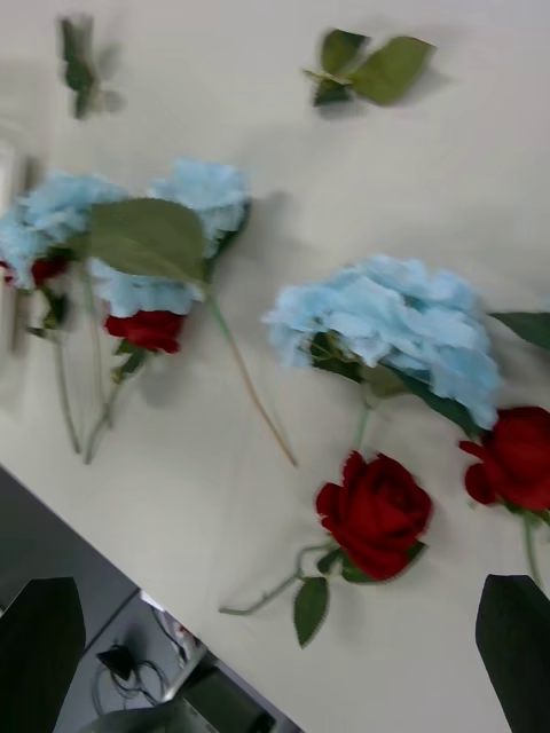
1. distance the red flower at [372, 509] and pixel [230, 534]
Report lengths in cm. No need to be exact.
The distance is about 22 cm.
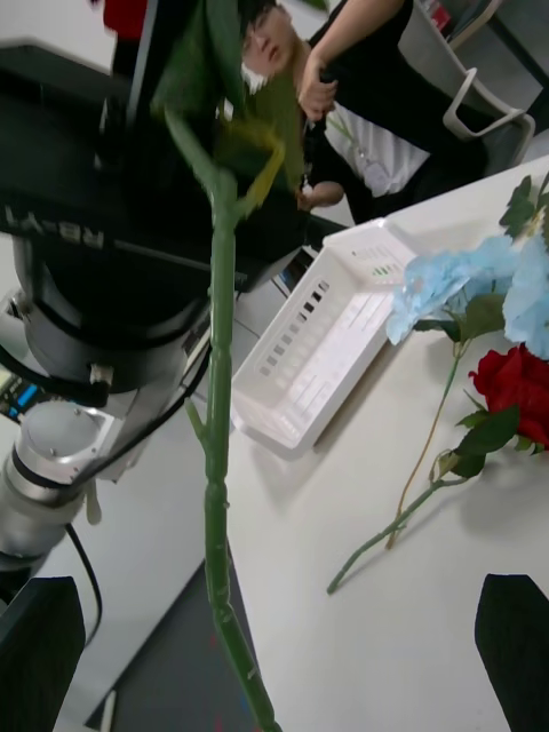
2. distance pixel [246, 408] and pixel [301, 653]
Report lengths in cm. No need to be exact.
The distance is about 39 cm.
